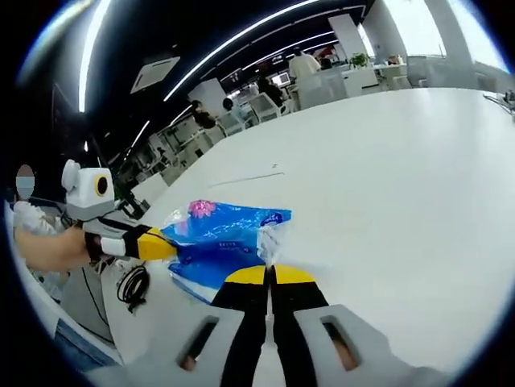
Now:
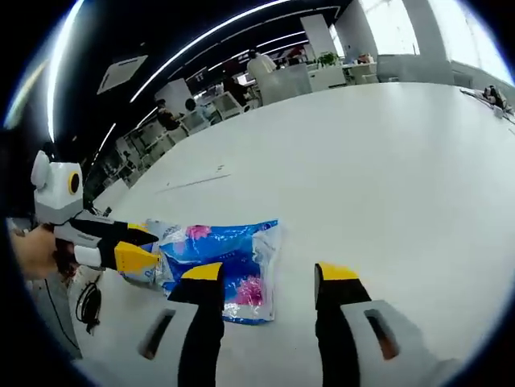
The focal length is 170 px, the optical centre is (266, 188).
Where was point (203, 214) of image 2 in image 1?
[260, 203]
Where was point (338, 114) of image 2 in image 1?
[373, 121]
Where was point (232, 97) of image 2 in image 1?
[269, 98]
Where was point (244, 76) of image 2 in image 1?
[278, 77]
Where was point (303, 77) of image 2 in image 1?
[338, 79]
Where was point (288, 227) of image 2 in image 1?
[336, 213]
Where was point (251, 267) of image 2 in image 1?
moved
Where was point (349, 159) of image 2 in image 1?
[383, 162]
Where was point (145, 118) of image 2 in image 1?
[178, 116]
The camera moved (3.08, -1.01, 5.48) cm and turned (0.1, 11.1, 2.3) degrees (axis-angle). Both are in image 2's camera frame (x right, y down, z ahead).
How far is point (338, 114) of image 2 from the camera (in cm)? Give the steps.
In image 1: (373, 121)
Lens distortion: too large to triangulate
Estimated depth ≈ 37.5 cm
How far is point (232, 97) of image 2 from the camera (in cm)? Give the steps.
In image 1: (269, 98)
Lens distortion: too large to triangulate
Estimated depth ≈ 219.0 cm
